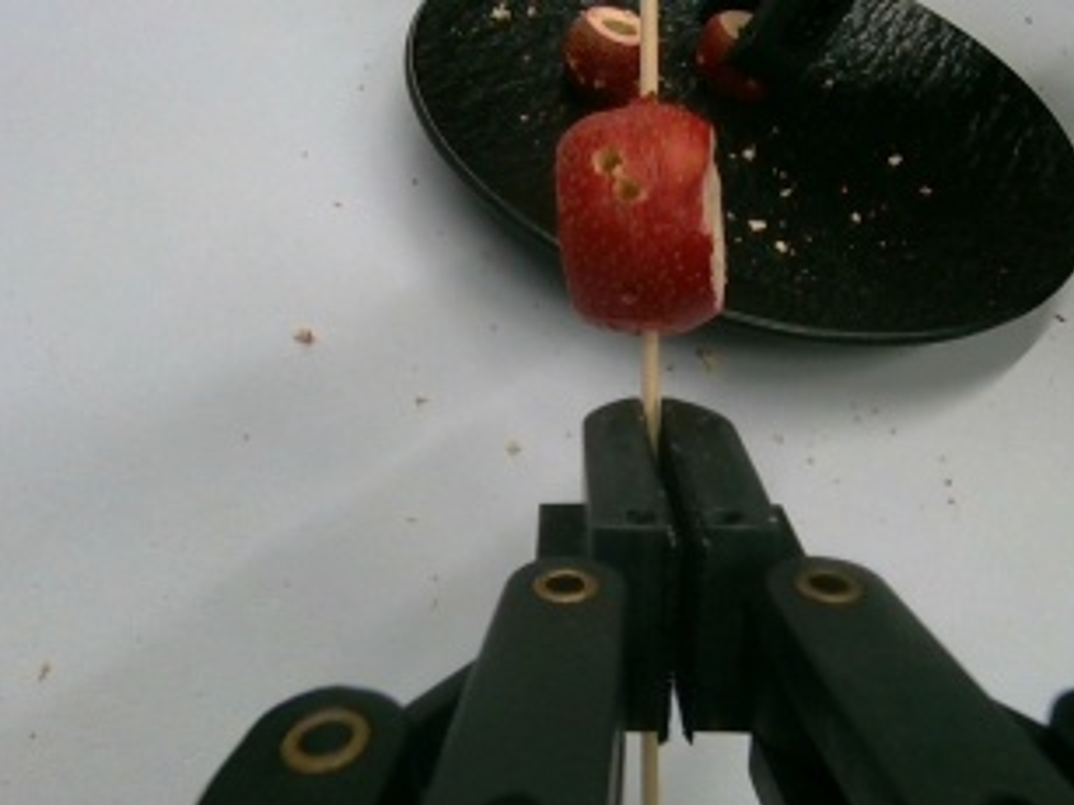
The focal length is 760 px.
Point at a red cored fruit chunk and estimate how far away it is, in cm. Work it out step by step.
Location: (638, 173)
Opposite edges: (631, 107), (646, 331)
Size in pixels = √((646 − 631)² + (331 − 107)²) = 225 px
Real size ≈ 2.4 cm
Depth = focal length × real size ÷ size in pixels = 760 × 2.4 ÷ 225 = 8.1 cm
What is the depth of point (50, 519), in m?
0.143
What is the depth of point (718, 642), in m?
0.078
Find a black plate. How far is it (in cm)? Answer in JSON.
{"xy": [904, 187], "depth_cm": 23.3}
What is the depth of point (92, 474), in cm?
14.9
